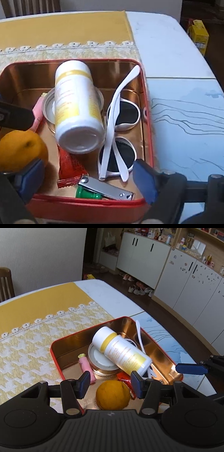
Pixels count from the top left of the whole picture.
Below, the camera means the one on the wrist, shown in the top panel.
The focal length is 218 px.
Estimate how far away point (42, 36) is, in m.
0.455
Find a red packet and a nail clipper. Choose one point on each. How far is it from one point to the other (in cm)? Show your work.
Red packet: at (69, 165), depth ≈ 21.4 cm
Nail clipper: at (108, 190), depth ≈ 20.1 cm
Difference in the image plane ≈ 4.5 cm
Depth difference = 21.4 - 20.1 = 1.3 cm
Straight-line distance = √(difference in the image plane² + depth difference²) = √(4.5² + 1.3²) = 4.7 cm
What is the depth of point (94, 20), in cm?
49.1
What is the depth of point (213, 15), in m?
2.116
